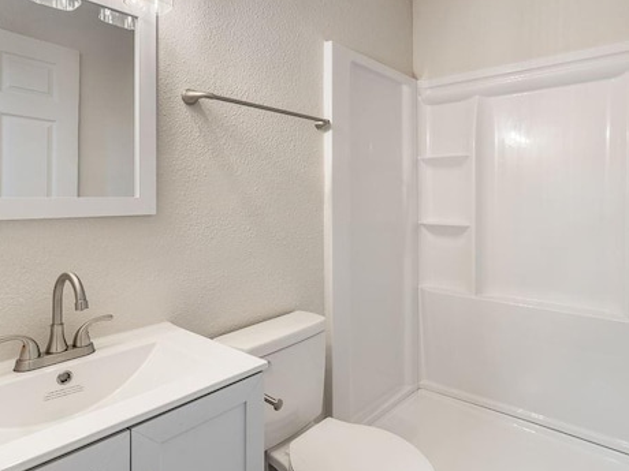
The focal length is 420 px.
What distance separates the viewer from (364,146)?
6.77 ft

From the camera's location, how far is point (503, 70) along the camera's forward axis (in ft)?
6.69

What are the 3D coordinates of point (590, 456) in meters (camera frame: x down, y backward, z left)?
(0.98, -1.70, -1.22)

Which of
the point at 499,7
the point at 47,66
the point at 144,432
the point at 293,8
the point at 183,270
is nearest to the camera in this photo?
the point at 144,432

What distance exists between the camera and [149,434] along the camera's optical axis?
2.74 feet

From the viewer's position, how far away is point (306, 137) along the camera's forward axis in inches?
70.0

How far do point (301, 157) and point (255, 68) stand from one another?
0.36 meters

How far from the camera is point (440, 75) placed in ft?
7.54

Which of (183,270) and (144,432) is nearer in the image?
(144,432)

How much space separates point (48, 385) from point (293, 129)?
1.16 meters

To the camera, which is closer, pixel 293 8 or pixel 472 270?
pixel 293 8

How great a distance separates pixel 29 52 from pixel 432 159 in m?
1.81

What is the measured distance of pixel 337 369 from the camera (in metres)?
1.86

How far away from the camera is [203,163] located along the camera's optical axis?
1.44 meters

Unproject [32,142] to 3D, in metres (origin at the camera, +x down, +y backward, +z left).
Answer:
(-0.22, -1.12, 0.67)

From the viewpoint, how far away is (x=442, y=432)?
1.99 metres

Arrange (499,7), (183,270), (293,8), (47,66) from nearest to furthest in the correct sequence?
(47,66), (183,270), (293,8), (499,7)

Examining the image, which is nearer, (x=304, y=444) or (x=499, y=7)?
(x=304, y=444)

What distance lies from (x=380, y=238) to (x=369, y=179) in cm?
31

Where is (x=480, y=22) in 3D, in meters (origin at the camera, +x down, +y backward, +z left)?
(-1.10, -2.15, -0.86)

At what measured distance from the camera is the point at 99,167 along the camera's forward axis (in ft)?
4.03

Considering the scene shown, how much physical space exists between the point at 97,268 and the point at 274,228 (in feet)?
2.05

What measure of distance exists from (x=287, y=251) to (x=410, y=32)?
5.08ft
